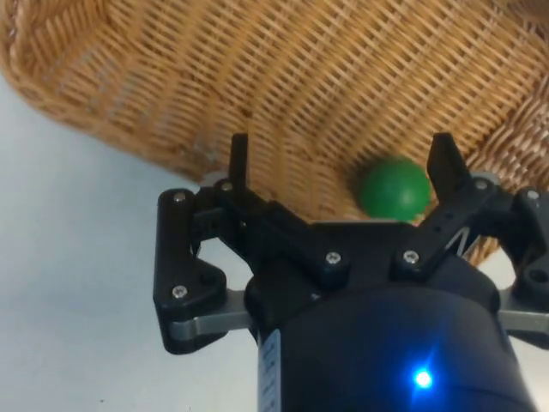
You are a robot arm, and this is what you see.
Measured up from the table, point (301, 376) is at 0.23 m.
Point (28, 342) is 0.00 m above the table.
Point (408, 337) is 0.23 m above the table.
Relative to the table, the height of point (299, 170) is 0.03 m.
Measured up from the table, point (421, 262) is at 0.20 m.
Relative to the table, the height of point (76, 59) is 0.04 m.
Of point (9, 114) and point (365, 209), point (9, 114) is lower.
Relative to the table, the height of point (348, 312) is 0.22 m.
